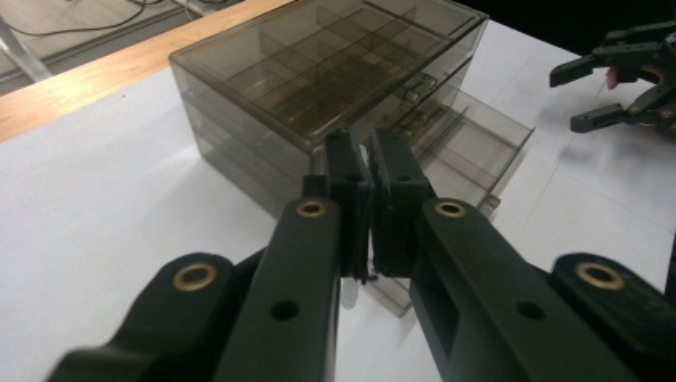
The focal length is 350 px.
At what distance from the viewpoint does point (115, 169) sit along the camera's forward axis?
11.58 inches

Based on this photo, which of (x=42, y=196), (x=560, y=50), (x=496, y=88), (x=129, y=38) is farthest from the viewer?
(x=129, y=38)

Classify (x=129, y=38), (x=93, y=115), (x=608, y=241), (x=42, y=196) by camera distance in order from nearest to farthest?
(x=42, y=196) → (x=608, y=241) → (x=93, y=115) → (x=129, y=38)

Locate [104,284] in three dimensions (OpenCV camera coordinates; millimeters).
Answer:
(-158, 64, 234)

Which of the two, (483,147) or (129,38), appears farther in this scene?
(129,38)

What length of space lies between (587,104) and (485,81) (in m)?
0.124

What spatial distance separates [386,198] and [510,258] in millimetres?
32

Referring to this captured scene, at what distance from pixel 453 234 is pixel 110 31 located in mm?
2086

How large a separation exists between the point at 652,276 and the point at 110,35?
2.075 m

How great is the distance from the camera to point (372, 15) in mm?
321

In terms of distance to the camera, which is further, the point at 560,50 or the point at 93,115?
the point at 560,50

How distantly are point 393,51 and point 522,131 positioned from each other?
0.149 m

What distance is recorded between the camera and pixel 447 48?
0.266 meters

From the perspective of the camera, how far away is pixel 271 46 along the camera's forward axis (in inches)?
11.02

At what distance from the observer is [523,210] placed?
30.4 centimetres

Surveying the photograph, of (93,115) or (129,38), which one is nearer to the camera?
(93,115)

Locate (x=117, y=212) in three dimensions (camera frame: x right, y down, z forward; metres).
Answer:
(-0.172, 0.017, 0.268)

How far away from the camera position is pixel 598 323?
54 mm

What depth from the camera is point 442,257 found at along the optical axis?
0.068 meters

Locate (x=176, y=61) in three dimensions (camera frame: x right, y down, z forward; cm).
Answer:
(-10.6, -8.6, 22.7)

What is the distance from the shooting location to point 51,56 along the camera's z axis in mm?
1478

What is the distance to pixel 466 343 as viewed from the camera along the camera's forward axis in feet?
0.196

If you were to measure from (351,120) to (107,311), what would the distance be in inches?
7.86
